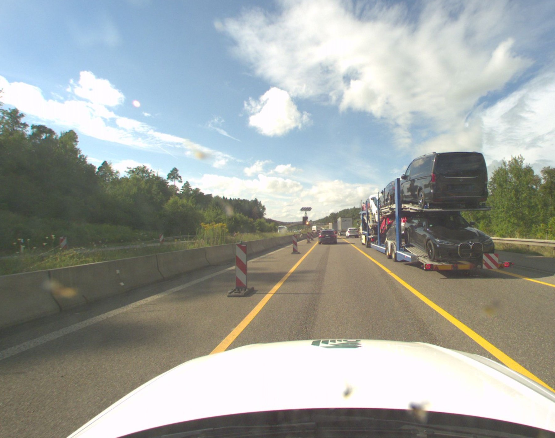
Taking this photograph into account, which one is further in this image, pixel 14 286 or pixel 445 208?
pixel 445 208

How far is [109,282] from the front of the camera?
8.18 metres

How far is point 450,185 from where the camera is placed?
8.10m

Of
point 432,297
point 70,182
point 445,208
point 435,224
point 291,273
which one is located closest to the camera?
point 432,297

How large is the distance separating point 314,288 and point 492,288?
14.2 feet

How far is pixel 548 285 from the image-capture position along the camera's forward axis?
616 cm

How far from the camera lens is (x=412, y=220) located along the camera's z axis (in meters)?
11.0

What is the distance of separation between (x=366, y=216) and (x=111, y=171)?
62040 mm

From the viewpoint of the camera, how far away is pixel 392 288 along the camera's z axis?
23.2 feet

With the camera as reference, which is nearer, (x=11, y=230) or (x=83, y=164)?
(x=11, y=230)

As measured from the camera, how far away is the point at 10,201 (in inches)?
1783

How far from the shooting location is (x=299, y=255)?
17.9 metres

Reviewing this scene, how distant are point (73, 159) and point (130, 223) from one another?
13.4m

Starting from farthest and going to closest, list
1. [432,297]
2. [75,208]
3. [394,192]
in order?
[75,208], [394,192], [432,297]

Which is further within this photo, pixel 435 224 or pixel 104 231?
pixel 104 231

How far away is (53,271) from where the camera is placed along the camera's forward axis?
6872 mm

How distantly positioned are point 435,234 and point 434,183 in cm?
152

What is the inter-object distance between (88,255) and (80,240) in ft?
104

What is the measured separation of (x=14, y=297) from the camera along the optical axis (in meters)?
6.08

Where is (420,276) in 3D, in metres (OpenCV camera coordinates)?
(4.41, 1.74, 8.52)

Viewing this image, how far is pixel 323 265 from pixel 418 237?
4.00m

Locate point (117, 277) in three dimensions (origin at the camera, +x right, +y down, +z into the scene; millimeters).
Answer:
(-3912, 1468, 8494)

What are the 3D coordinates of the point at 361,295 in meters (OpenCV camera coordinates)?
(1.96, 1.71, 6.56)
